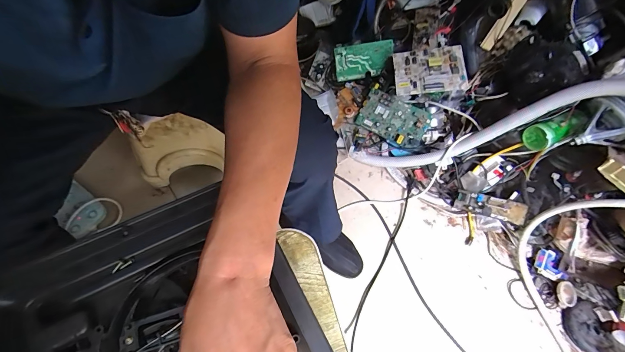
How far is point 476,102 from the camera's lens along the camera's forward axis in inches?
37.67

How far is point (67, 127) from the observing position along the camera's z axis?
467 millimetres

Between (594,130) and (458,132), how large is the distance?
329 millimetres

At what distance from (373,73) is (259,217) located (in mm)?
875

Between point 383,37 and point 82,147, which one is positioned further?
point 383,37

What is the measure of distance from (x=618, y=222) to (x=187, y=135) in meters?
1.05

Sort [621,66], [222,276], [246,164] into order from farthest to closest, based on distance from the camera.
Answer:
[621,66] > [246,164] > [222,276]

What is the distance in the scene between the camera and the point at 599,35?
751 mm

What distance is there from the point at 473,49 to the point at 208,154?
0.85 metres

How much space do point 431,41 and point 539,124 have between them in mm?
374

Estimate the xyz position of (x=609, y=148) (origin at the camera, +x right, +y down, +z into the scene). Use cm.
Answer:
(70.1, -6.4, 70.0)

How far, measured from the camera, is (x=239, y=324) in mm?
219

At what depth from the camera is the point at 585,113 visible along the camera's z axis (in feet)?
2.44

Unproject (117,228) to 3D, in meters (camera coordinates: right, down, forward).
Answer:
(-0.206, 0.055, 0.313)

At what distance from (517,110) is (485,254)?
413mm

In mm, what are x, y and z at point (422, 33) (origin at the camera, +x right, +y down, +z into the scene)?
(330, -428, 893)

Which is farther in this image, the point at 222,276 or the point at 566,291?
the point at 566,291

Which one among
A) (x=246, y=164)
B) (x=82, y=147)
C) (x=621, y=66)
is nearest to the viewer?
(x=246, y=164)

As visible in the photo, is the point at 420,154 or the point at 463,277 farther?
the point at 420,154

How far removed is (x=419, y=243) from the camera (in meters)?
0.86

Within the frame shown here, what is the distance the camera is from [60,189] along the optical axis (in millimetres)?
433

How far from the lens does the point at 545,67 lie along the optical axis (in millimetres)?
741

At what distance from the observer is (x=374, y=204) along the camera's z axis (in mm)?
895
